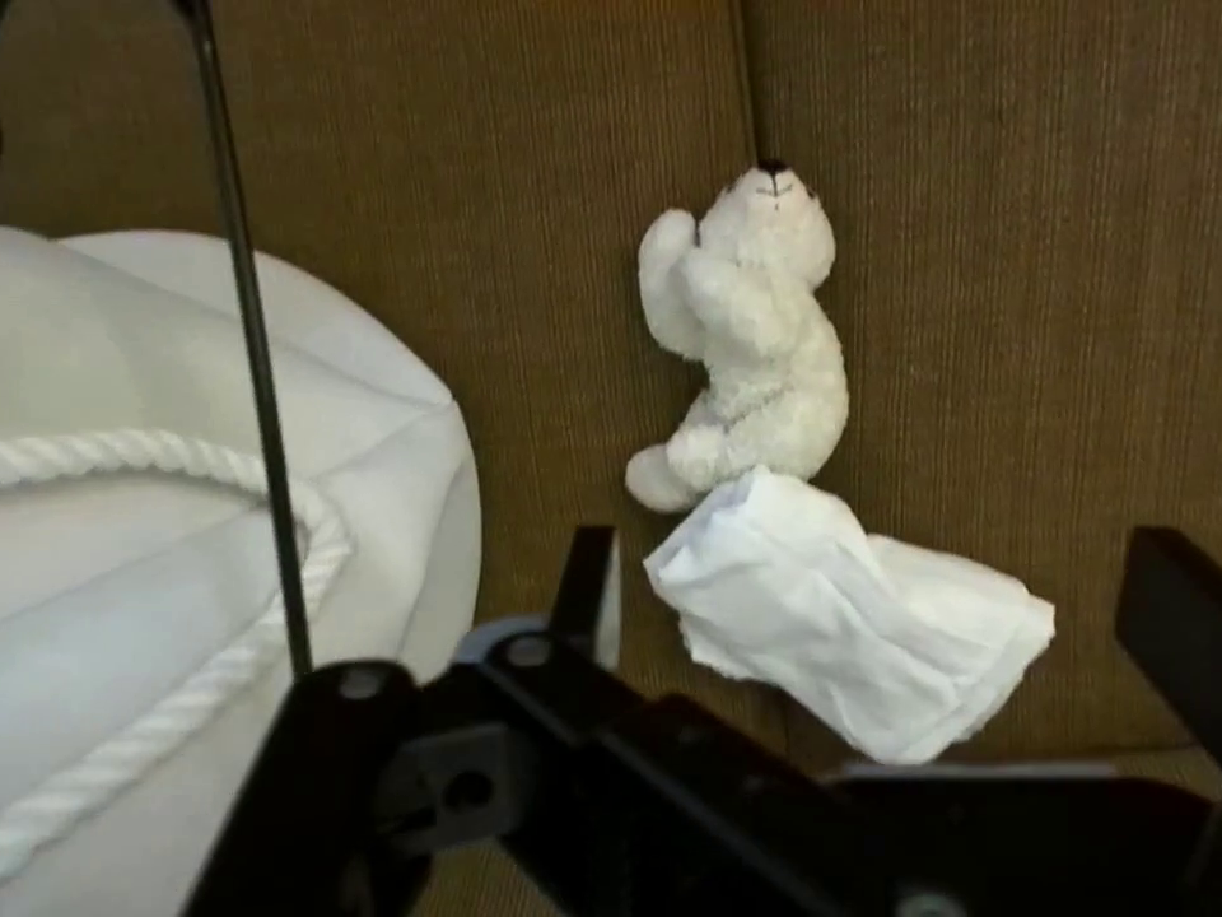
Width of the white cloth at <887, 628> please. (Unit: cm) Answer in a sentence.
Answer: From the image, the width of the white cloth at <887, 628> is estimated at 10.6 cm.
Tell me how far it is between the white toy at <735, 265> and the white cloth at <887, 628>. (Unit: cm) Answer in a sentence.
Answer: The 3D distance between the white toy at <735, 265> and the white cloth at <887, 628> comes to 19.9 cm.
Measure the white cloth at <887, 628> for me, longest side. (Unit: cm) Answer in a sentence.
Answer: A ruler laid along the white cloth at <887, 628> would read about 19.4 cm.
